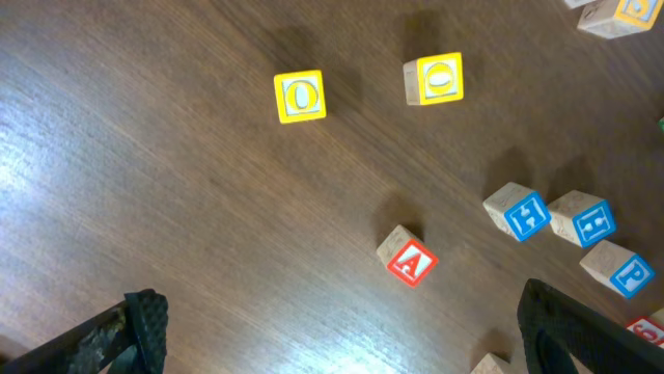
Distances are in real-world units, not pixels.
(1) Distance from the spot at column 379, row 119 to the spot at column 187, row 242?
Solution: 6.9 in.
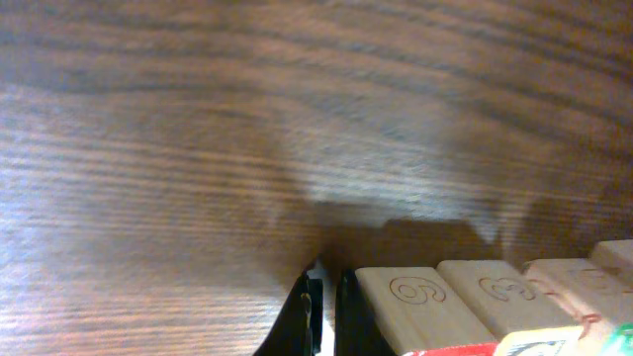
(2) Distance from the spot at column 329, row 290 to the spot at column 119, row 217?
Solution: 2.1 in.
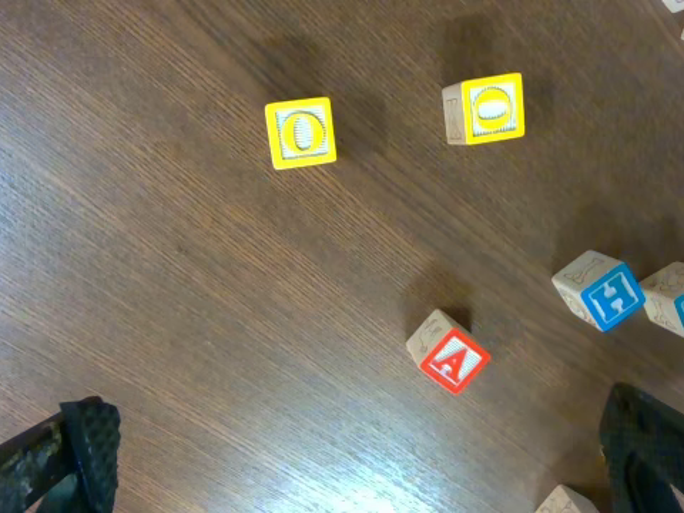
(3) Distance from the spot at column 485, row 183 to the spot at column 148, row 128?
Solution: 7.2 in.
